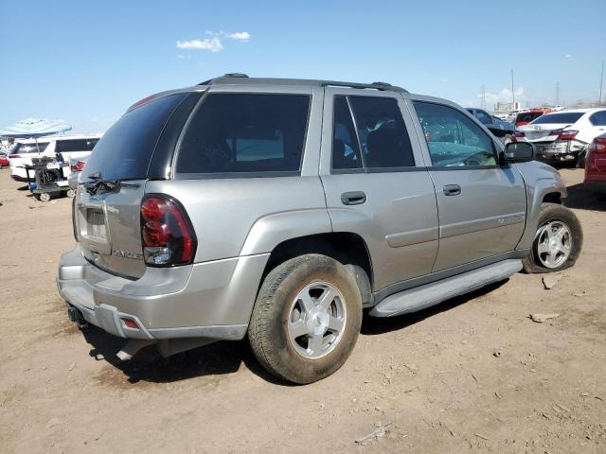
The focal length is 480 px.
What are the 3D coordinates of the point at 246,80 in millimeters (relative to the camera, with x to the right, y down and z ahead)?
(-361, -938, 3094)

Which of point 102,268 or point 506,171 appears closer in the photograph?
point 102,268

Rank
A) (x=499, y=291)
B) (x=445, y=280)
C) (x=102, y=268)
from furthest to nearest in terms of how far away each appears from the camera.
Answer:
(x=499, y=291) → (x=445, y=280) → (x=102, y=268)

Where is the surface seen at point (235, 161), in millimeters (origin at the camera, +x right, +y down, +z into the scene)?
(-400, -389, 2852)

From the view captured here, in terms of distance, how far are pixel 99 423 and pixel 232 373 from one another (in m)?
0.88

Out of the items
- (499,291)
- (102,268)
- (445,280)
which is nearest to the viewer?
(102,268)

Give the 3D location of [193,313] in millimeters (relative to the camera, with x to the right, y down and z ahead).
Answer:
(-593, 469, 2615)

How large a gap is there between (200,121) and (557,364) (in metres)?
2.75

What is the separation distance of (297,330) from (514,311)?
85.2 inches

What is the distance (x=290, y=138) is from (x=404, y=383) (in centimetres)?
172

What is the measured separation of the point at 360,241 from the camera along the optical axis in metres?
3.23

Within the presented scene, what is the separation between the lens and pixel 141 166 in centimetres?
275

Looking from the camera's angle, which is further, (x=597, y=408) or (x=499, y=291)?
(x=499, y=291)

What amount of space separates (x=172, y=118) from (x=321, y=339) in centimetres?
163

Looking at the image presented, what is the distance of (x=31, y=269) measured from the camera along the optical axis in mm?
6359

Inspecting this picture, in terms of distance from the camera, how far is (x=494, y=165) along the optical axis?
13.9 feet

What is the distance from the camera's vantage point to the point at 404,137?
12.0 ft

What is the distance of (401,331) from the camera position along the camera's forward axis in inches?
151

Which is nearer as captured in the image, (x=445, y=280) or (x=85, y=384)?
(x=85, y=384)

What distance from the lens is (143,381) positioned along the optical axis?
324 cm

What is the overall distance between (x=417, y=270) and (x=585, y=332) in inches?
52.5

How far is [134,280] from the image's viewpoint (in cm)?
277

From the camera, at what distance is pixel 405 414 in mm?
2709
